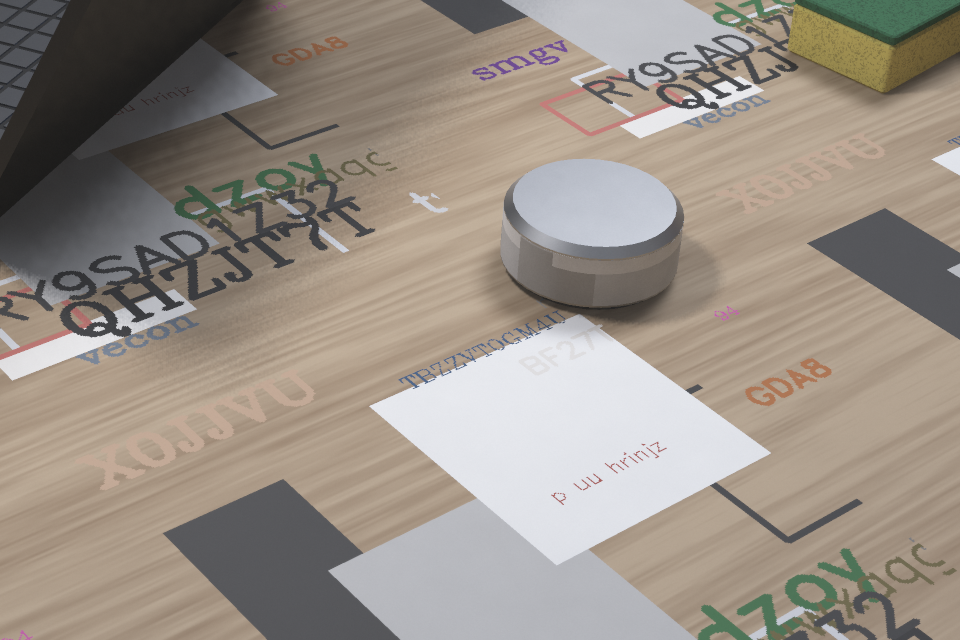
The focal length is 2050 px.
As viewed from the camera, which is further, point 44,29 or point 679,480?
point 44,29

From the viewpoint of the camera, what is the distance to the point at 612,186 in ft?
3.190

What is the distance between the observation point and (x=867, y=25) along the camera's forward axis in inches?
44.18

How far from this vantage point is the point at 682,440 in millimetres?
874

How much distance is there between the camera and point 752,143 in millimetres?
1083

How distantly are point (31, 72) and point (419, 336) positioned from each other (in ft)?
0.952

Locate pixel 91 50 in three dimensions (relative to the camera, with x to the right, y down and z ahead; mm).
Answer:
(-175, -121, 922)

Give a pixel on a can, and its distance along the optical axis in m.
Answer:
[591, 233], 0.938 m

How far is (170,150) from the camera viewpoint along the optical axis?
104.3 centimetres

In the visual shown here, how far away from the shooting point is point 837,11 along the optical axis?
1.133 metres

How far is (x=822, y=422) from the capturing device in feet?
2.921

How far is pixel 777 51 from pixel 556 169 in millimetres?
243

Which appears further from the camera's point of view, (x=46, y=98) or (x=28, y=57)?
(x=28, y=57)

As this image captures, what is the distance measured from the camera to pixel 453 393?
2.927 ft

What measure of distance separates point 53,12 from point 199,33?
8.1cm

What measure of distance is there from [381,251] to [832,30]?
318 millimetres

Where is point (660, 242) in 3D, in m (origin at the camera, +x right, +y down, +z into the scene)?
(0.083, -0.036, 0.940)

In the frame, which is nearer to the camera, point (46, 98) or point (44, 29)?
point (46, 98)
